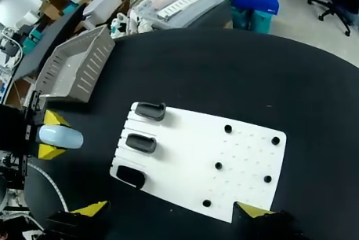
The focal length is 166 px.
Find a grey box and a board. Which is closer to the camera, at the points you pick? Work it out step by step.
Grey box: pixel (76, 64), depth ~ 49.9 cm
Board: pixel (248, 170), depth ~ 23.3 cm
Depths: 23.3 < 49.9
Closer: board
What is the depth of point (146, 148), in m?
0.266
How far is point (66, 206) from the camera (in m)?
0.357
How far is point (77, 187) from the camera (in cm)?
35.4
